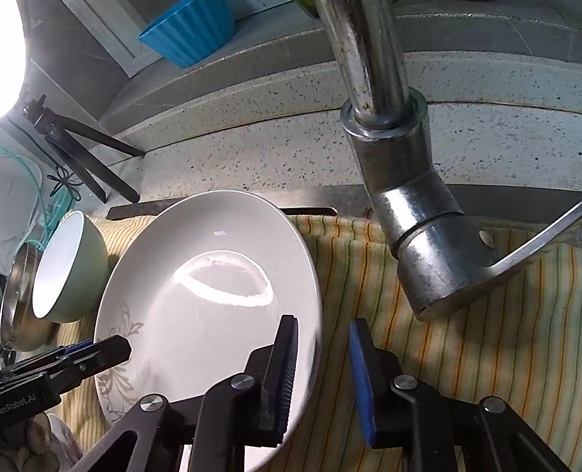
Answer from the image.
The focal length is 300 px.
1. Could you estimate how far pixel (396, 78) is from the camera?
approx. 8.4 cm
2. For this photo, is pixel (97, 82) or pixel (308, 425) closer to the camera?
pixel (308, 425)
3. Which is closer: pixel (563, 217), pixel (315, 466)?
pixel (563, 217)
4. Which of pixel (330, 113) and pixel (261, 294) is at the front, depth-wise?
pixel (261, 294)
